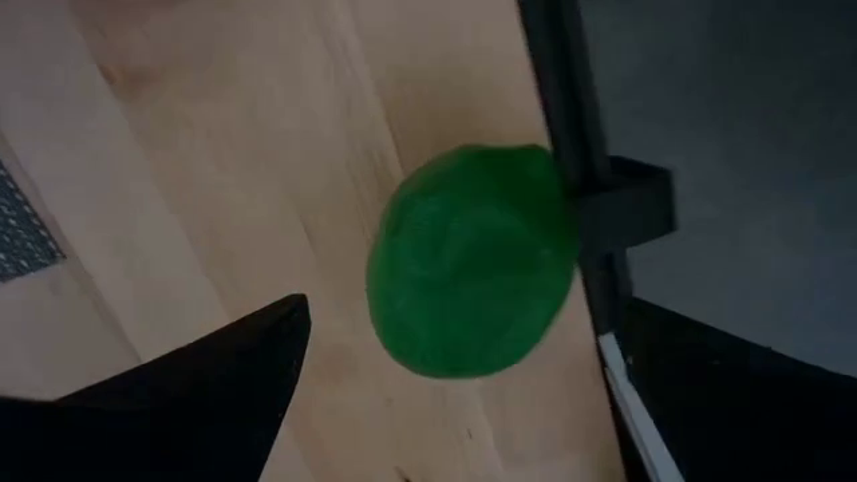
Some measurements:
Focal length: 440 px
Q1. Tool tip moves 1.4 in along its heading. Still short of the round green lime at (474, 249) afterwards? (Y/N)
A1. N

